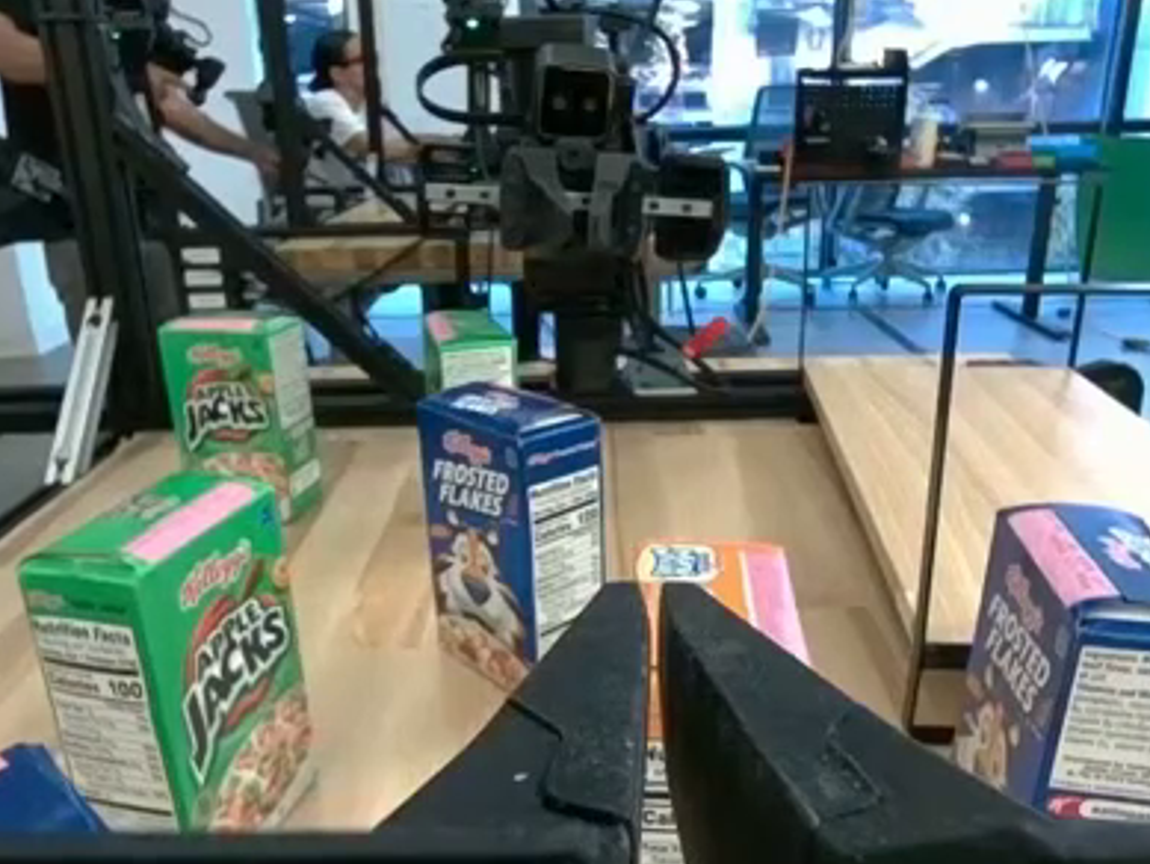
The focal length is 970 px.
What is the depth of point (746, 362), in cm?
77.9
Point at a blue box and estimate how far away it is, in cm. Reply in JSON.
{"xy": [512, 445], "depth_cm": 35.9}
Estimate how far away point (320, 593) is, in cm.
49.6
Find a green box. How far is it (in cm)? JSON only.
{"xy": [158, 605], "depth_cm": 26.7}
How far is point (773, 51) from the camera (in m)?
3.710
